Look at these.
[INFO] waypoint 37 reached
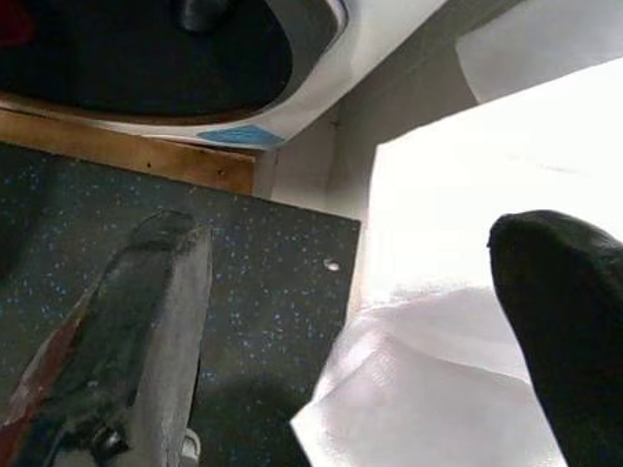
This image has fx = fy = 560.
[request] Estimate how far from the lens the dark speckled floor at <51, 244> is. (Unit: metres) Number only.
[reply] 0.622
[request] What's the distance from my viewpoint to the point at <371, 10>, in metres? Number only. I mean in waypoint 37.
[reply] 0.322
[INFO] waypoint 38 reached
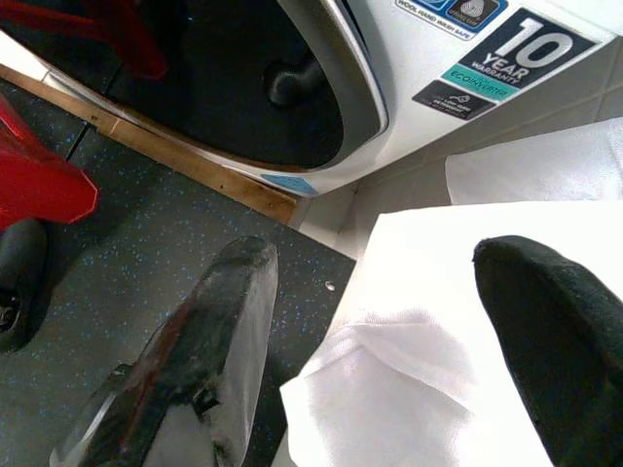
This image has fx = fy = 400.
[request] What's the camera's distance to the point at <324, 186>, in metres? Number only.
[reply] 0.623
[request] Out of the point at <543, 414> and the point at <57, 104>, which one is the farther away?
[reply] point at <57, 104>
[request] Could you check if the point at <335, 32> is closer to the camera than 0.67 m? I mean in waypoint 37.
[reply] yes
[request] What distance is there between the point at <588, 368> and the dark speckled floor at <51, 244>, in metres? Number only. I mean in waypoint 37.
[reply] 0.639
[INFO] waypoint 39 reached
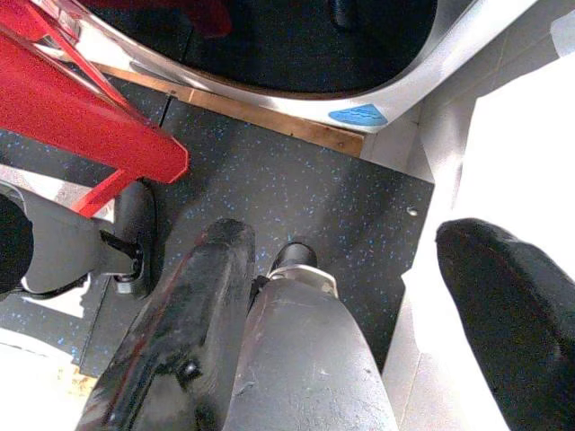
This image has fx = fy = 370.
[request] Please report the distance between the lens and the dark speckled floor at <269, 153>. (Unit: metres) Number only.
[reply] 0.644
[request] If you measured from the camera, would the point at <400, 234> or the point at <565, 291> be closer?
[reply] point at <565, 291>
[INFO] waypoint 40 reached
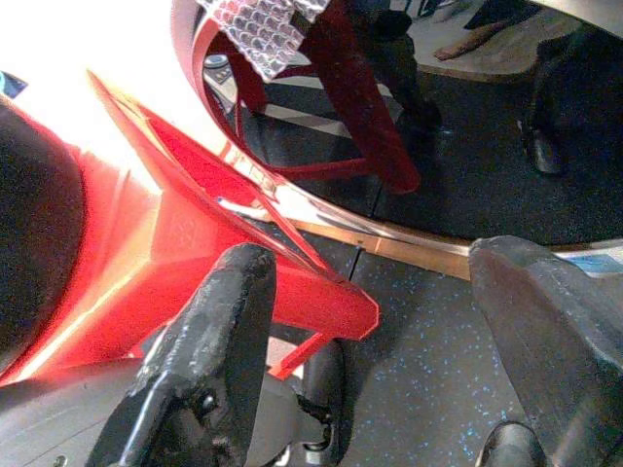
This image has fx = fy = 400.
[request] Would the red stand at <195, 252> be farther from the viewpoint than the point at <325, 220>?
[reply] no
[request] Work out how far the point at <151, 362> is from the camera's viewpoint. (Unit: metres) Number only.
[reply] 0.058
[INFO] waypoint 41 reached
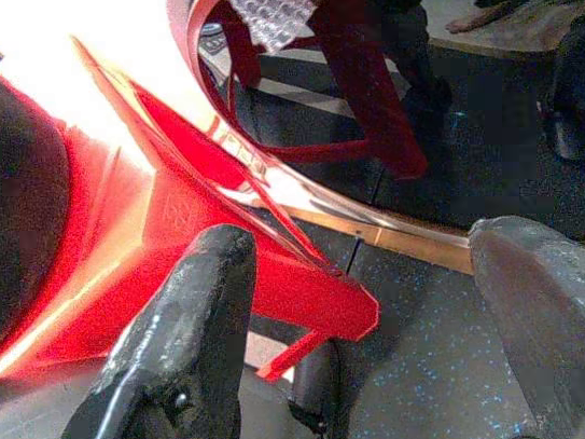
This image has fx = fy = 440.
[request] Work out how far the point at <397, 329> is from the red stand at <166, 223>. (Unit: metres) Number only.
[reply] 0.485
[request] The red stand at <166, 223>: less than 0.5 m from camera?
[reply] yes
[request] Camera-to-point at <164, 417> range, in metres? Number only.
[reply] 0.058
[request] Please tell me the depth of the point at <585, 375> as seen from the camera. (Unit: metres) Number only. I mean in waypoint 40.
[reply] 0.061
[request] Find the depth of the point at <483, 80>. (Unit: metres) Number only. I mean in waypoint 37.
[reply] 0.382
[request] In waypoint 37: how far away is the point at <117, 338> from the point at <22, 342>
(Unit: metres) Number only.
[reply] 0.644
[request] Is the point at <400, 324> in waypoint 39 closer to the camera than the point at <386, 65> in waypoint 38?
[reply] no
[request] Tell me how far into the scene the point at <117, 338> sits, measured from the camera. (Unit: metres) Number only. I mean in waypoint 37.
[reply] 0.060
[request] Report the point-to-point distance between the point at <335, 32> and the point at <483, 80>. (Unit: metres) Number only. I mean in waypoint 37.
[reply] 0.127
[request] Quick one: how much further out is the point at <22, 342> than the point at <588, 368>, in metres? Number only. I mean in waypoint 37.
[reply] 0.535
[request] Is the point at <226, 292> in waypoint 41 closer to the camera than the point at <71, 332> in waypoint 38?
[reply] yes
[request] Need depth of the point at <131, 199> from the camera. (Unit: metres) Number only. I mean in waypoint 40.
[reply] 0.269
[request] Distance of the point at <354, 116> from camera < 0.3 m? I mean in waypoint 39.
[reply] no
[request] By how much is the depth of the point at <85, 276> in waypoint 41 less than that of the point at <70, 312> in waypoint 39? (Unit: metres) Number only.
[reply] 0.384
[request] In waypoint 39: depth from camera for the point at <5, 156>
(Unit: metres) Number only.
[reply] 0.648
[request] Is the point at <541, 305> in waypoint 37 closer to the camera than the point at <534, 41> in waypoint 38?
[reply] yes
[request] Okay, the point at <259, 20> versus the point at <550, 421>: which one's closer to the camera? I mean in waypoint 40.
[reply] point at <550, 421>
